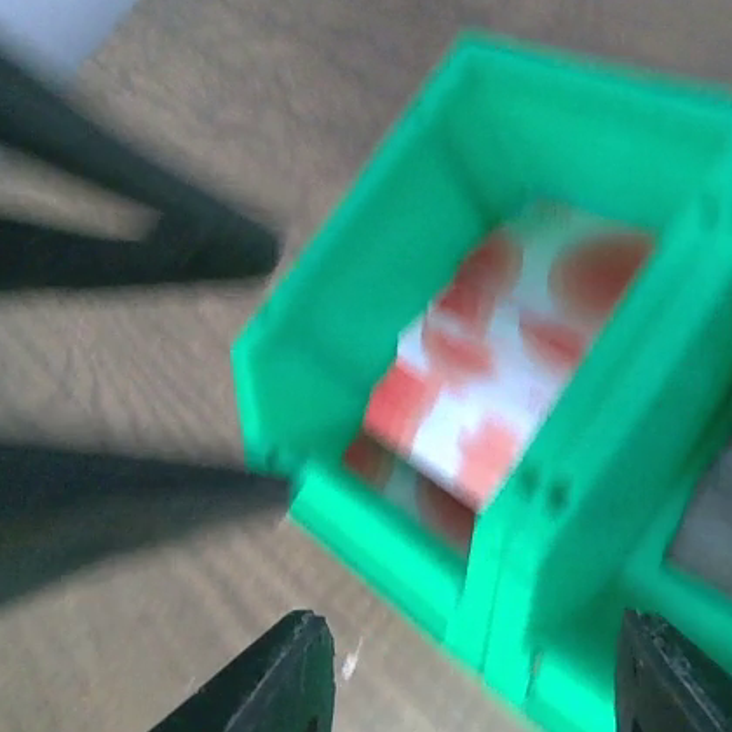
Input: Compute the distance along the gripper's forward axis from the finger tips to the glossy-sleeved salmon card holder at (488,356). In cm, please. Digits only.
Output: 17.3
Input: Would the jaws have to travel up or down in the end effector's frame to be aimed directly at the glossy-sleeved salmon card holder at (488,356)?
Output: down
